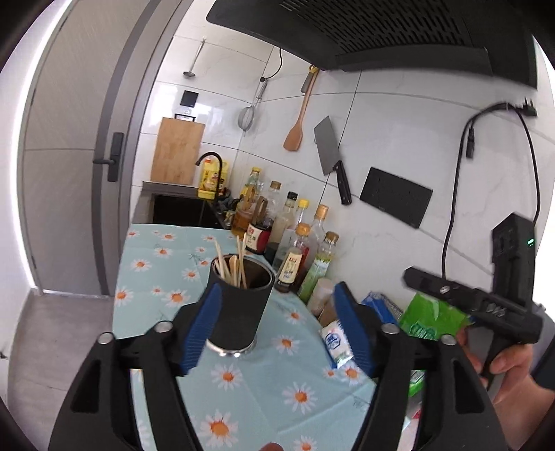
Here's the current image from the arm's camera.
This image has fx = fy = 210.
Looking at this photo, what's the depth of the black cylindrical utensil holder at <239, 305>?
308 mm
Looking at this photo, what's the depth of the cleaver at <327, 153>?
598 mm
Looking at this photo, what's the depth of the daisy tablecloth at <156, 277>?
473 mm
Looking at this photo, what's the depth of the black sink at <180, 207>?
1120 mm
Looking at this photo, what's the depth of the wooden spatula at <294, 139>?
741 mm
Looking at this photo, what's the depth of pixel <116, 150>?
865 mm
